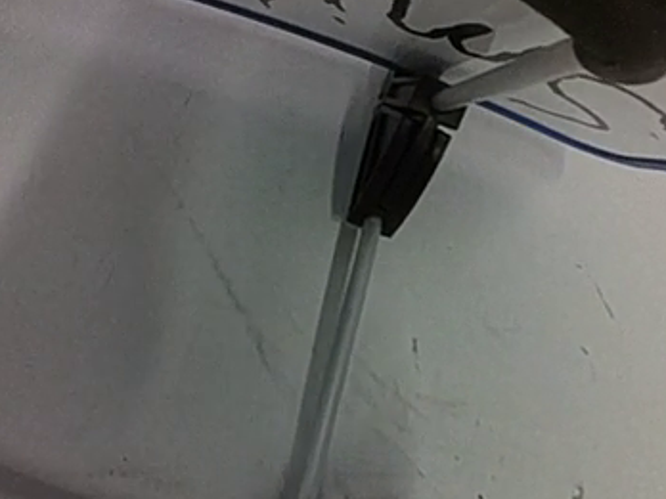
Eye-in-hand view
Need depth of the surface at 27,234 from the camera. Use cm.

15.8

Need depth of the surface at 301,450 from the camera. Use cm.

15.2

Need depth of the surface at 458,358 from the camera. Use cm.

17.1

Need depth of the surface at 446,385 from the camera. Use cm.

16.7

Need depth of the surface at 43,454 from the camera. Use cm.

13.8

